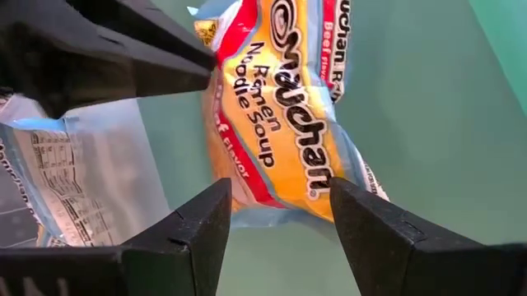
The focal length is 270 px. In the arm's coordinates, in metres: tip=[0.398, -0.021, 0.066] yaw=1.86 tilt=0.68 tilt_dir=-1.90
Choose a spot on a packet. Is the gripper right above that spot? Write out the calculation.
Packet: at (281, 144)
Where the gripper would land: (301, 189)
Gap right in the image ≈ -0.009 m
Gap up in the image ≈ 0.020 m
Image right, in the arm's axes = (cos(yaw), sin(yaw)) = (cos(1.86), sin(1.86)) = (-0.285, 0.958)
Image up, in the arm's axes = (-sin(yaw), cos(yaw)) = (-0.958, -0.285)
Move = gap right × image right + gap up × image up = -0.009 × (-0.285, 0.958) + 0.020 × (-0.958, -0.285) = (-0.017, -0.014) m
Goal = tip + move = (0.398, -0.021) + (-0.017, -0.014) = (0.381, -0.035) m
Distance to move = √((-0.017)² + (-0.014)²) = 0.022 m
Lined up (within 0.02 m)? 0.022 ≥ 0.02, so no
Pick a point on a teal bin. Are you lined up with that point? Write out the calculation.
Teal bin: at (431, 116)
Where the gripper would land: (301, 189)
Gap right in the image ≈ 0.049 m
Gap up in the image ≈ 0.035 m
Image right, in the arm's axes = (cos(yaw), sin(yaw)) = (cos(1.86), sin(1.86)) = (-0.285, 0.958)
Image up, in the arm's axes = (-sin(yaw), cos(yaw)) = (-0.958, -0.285)
Move = gap right × image right + gap up × image up = 0.049 × (-0.285, 0.958) + 0.035 × (-0.958, -0.285) = (-0.047, 0.037) m
Goal = tip + move = (0.398, -0.021) + (-0.047, 0.037) = (0.351, 0.016) m
Distance to move = √((-0.047)² + 0.037²) = 0.060 m
Lined up (within 0.02 m)? 0.060 ≥ 0.02, so no
